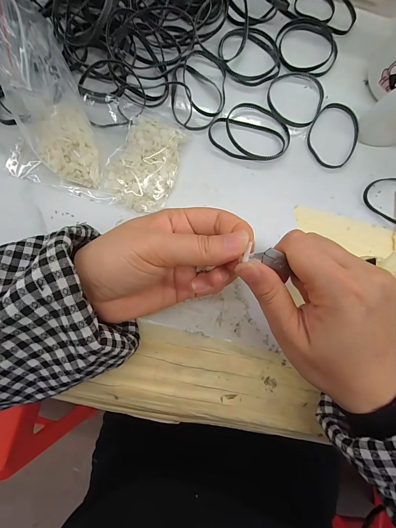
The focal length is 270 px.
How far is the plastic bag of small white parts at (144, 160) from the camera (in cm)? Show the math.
Opposite edges: (160, 122), (125, 207)
True size ≈ 8.3 cm
Apparent size = sqrt((160 - 125)^2 + (207 - 122)^2) = 92 px
Distance = focal length * true size / apparent size = 270 * 8.3 / 92 = 24.4 cm
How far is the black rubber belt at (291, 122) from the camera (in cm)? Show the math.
Opposite edges: (266, 98), (324, 98)
True size ≈ 5.7 cm
Apparent size = 324 - 266 = 58 px
Distance = focal length * true size / apparent size = 270 * 5.7 / 58 = 26.5 cm
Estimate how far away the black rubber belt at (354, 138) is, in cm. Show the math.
Opposite edges: (332, 103), (332, 169)
True size ≈ 6.5 cm
Apparent size = 169 - 103 = 66 px
Distance = focal length * true size / apparent size = 270 * 6.5 / 66 = 26.6 cm
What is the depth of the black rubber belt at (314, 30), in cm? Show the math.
Opposite edges: (277, 47), (337, 47)
True size ≈ 6.1 cm
Apparent size = 337 - 277 = 60 px
Distance = focal length * true size / apparent size = 270 * 6.1 / 60 = 27.4 cm
